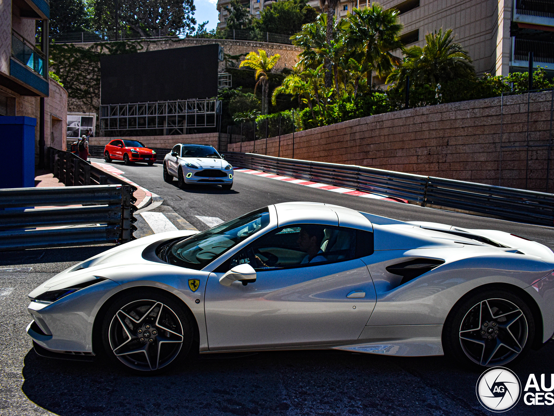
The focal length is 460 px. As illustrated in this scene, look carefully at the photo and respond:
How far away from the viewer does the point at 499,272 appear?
342 cm

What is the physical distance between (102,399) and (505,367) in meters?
2.87

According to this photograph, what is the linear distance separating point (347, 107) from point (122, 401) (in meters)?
23.3

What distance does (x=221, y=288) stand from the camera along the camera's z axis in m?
3.25

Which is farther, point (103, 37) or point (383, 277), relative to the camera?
point (103, 37)

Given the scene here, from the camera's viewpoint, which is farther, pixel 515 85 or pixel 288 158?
pixel 288 158

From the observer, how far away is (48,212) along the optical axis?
696 cm

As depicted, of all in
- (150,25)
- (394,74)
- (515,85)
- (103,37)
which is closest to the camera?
(515,85)

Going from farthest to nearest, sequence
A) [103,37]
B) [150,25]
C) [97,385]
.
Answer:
1. [150,25]
2. [103,37]
3. [97,385]

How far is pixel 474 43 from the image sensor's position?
31345mm

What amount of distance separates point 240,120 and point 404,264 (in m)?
35.4

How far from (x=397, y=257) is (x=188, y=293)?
1.58m

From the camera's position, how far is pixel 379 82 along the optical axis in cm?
4554

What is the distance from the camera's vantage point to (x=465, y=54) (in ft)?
91.1

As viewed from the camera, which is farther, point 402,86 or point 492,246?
point 402,86

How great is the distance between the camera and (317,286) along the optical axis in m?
3.32

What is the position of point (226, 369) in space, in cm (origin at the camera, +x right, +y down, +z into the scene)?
(-38, 119, 339)

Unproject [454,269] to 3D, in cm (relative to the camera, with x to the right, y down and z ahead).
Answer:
(133, 46, 343)

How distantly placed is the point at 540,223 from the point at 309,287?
11.7 m

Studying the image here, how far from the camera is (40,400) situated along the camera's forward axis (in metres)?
2.86

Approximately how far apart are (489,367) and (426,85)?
19.0 metres

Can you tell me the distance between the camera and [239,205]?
1209 centimetres

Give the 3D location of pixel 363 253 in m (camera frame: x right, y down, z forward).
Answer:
(0.66, 0.34, 3.49)
